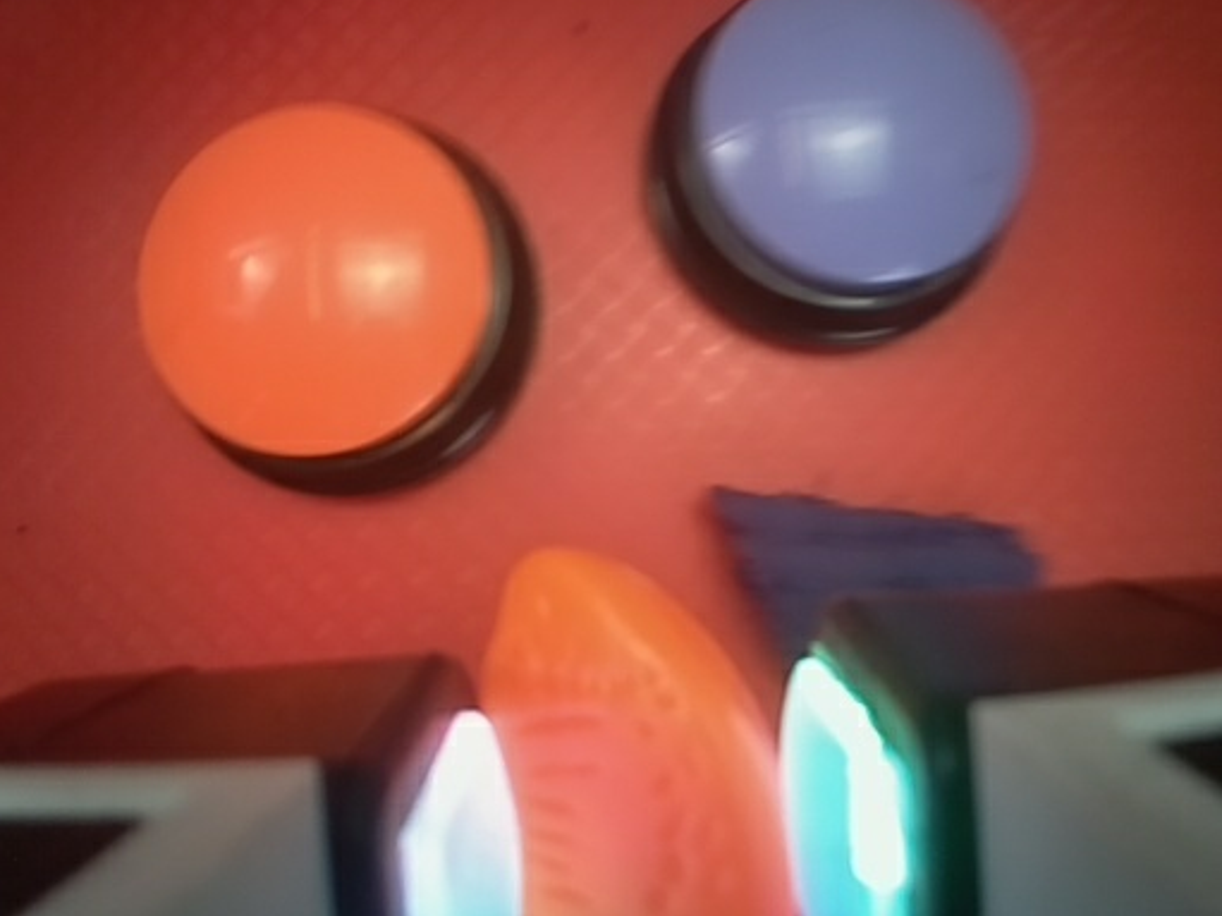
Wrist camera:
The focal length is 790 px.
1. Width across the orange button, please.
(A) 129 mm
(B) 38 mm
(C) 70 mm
C
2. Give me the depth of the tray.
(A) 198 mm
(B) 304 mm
A
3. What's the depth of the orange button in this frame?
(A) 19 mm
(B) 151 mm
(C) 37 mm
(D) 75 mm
B
